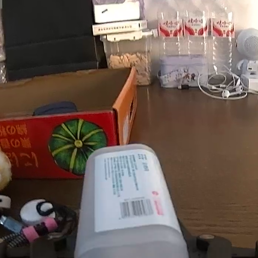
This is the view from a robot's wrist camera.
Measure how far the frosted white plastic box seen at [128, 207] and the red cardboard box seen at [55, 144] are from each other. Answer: 0.182 meters
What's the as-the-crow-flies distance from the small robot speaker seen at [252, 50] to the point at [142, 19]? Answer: 0.270 meters
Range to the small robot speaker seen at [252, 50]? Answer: 0.597 meters
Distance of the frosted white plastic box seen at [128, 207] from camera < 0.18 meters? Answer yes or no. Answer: yes
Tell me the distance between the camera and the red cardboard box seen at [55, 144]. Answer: 0.260 meters
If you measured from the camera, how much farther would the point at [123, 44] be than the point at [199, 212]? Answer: 0.380 meters
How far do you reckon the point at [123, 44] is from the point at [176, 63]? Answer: 0.123 meters
